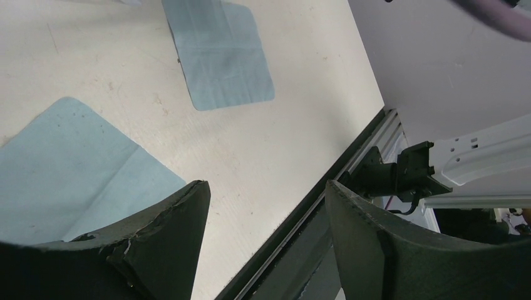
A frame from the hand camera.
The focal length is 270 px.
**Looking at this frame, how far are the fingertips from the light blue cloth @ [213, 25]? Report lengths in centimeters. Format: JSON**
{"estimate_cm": 26.0}

